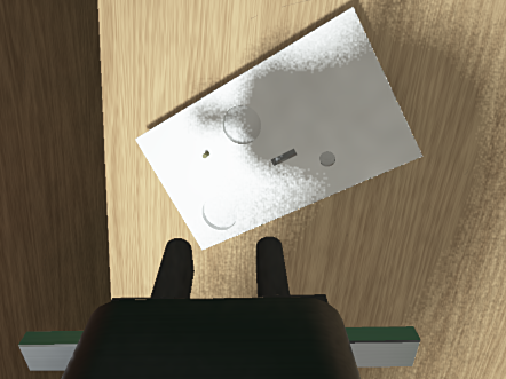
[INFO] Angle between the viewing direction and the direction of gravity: 22°
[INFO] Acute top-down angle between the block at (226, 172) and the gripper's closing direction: 28°
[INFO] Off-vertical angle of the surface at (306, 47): 90°
